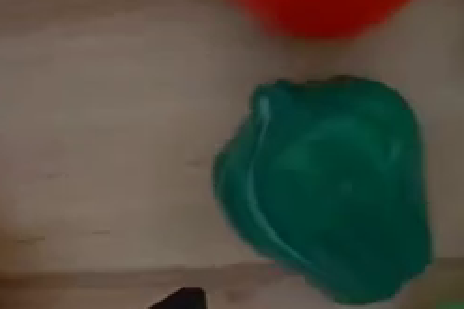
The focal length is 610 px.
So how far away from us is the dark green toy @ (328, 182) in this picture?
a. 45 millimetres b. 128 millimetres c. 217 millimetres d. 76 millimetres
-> b
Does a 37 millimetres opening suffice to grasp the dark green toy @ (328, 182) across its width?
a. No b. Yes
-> a
